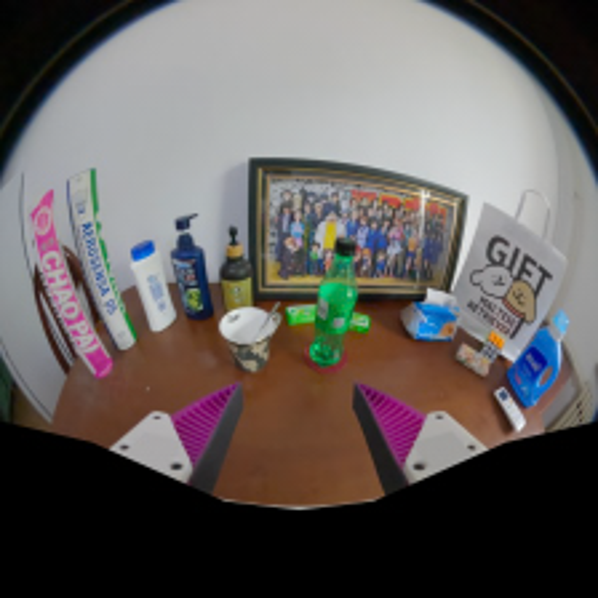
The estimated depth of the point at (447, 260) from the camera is 60.9 cm.
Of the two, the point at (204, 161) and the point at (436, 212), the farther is the point at (436, 212).
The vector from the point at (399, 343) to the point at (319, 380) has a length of 22.2 cm.
